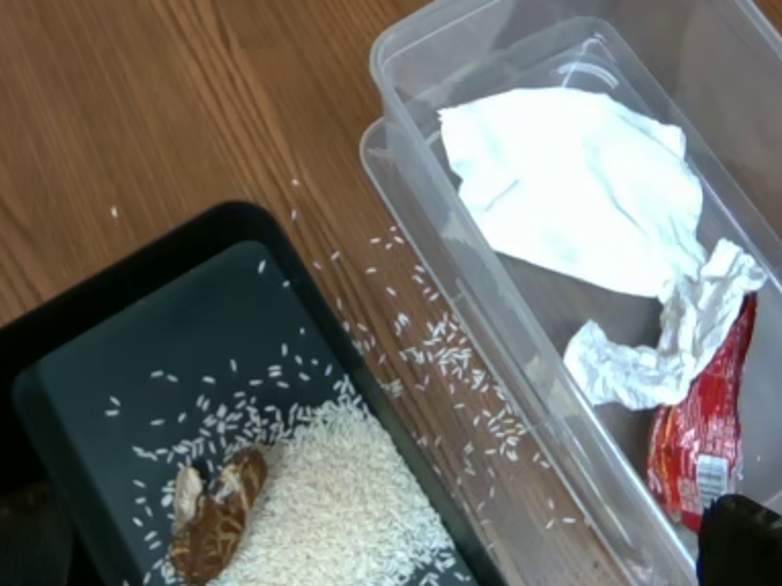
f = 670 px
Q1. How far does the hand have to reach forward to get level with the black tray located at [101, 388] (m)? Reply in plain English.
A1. Measured along the approach axis, the fingertips are short of the black tray located at [101, 388] by 0.238 m.

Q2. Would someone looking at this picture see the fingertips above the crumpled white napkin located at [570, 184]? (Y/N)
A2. N.

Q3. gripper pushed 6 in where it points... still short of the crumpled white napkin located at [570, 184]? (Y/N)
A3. Y

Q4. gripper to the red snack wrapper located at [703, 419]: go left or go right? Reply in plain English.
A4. Aligning the TCP with the red snack wrapper located at [703, 419] requires a shift to the right.

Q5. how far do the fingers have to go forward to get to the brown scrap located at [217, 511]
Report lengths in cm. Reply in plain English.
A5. Only counting the approach direction, the brown scrap located at [217, 511] is forward of the fingertip plane by 18.4 cm.

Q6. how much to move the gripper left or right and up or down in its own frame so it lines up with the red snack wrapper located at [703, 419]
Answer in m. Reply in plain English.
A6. The alignment correction needed for the red snack wrapper located at [703, 419] in the gripper's own frame is 0.172 m to the right and 0.150 m down.

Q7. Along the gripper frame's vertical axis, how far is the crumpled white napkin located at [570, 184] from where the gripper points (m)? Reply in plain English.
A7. The up/down offset of the crumpled white napkin located at [570, 184] from the tool axis, in gripper coordinates, is 0.045 m down.

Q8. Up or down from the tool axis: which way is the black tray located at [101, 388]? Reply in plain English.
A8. For pointing at the black tray located at [101, 388], the required vertical shift in the gripper's frame is down.

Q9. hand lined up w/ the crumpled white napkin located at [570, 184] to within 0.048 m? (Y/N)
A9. N

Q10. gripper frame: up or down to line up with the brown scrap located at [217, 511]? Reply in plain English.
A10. In gripper coordinates, the vertical direction toward the brown scrap located at [217, 511] is down.

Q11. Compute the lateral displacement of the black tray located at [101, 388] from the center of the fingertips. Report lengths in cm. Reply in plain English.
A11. The side-to-side move that centers the gripper on the black tray located at [101, 388] is 16.2 cm to the left.

